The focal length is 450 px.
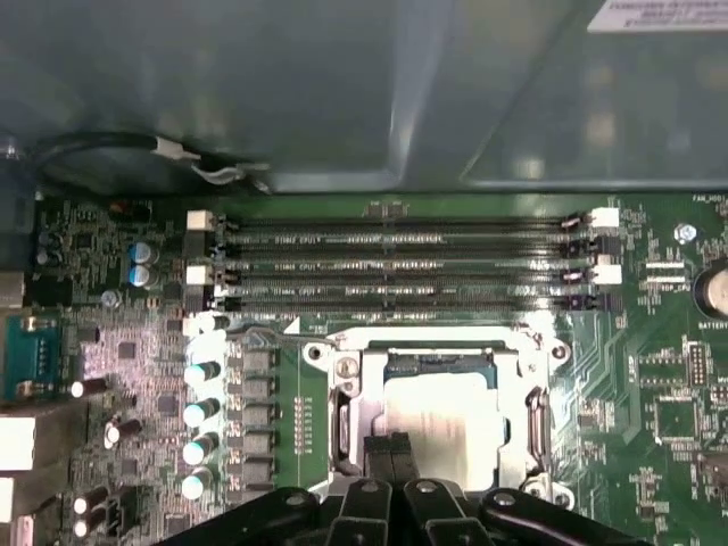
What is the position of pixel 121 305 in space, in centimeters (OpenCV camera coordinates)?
(-9.6, 1.1, 17.9)

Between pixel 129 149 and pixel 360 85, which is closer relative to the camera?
pixel 360 85

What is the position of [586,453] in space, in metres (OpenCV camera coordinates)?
(0.086, 0.067, 0.171)

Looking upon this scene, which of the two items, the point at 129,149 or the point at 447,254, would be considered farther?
the point at 447,254

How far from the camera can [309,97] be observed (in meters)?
0.111

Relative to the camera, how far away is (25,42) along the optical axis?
88 millimetres

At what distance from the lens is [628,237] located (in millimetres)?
177

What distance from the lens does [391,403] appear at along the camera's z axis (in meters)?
0.166

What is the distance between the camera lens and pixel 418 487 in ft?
0.367

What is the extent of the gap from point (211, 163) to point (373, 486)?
115mm

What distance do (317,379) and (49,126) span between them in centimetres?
11.8

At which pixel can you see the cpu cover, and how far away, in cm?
[535, 411], 16.7 cm

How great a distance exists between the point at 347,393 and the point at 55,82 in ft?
0.424

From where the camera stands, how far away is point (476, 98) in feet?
0.344

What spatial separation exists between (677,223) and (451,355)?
10.5cm

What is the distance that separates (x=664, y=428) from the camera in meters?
0.172

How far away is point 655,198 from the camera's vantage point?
7.02 inches

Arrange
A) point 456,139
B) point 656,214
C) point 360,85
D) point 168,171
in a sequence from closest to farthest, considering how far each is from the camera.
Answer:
point 360,85 < point 456,139 < point 168,171 < point 656,214
